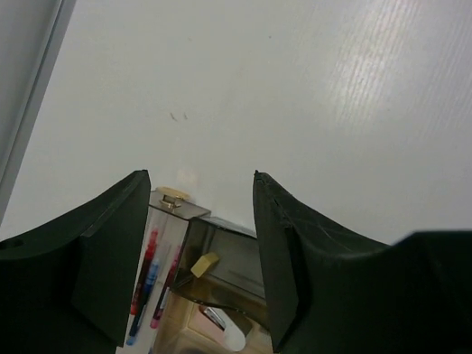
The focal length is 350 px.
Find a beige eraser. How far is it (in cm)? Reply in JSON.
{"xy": [207, 261], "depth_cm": 38.3}
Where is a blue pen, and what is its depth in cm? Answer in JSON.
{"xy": [152, 272], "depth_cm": 44.1}
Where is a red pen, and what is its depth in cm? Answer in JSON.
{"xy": [151, 247], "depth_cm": 44.6}
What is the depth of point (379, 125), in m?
0.362
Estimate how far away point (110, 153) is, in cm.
47.8
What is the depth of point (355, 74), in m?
0.373
